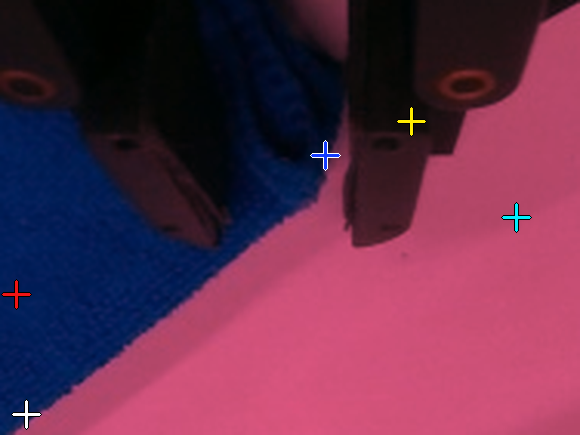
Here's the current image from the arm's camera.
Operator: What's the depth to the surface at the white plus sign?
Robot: Approximately 12.2 cm
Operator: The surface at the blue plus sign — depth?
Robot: Approximately 8.7 cm
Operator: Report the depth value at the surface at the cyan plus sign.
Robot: Approximately 11.1 cm
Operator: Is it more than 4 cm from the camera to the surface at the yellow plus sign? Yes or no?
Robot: Yes
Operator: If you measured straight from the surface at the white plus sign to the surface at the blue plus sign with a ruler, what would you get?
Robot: Approximately 7.5 cm
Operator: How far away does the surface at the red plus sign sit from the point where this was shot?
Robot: Approximately 11.1 cm
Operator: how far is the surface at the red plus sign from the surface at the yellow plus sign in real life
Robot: Approximately 7.2 cm
